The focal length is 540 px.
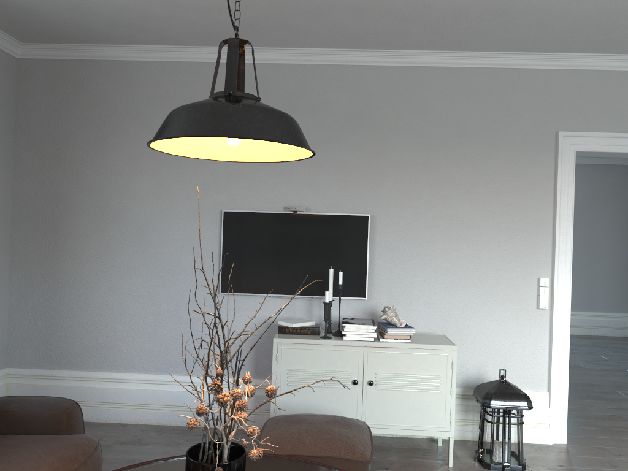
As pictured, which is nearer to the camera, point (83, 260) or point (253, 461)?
point (253, 461)

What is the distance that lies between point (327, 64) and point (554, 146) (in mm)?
1724

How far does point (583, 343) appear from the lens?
25.3ft

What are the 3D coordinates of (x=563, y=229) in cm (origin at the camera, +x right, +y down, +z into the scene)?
(176, -2, 384)

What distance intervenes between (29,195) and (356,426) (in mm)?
2919

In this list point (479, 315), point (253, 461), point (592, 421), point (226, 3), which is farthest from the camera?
point (592, 421)

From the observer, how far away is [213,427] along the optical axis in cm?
392

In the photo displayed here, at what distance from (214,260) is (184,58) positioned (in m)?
1.49

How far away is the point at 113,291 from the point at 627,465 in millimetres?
3683

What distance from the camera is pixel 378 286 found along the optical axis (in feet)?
12.8

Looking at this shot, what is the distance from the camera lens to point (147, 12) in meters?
3.32

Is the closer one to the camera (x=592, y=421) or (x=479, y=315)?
(x=479, y=315)

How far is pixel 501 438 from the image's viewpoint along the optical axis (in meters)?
3.37

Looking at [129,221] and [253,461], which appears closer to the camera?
[253,461]

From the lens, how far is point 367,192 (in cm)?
392

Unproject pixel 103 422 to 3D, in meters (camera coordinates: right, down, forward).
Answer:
(-1.52, 1.38, 3.94)

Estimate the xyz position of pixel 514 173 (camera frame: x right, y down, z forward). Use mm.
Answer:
(1427, -414, 3877)

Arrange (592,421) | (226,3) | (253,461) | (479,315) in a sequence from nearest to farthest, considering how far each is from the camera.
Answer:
(253,461)
(226,3)
(479,315)
(592,421)

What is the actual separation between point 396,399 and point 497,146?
190 cm

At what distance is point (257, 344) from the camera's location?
13.0ft

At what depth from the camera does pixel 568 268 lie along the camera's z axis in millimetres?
3843

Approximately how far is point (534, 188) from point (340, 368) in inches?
74.2

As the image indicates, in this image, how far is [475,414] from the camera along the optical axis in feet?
12.6
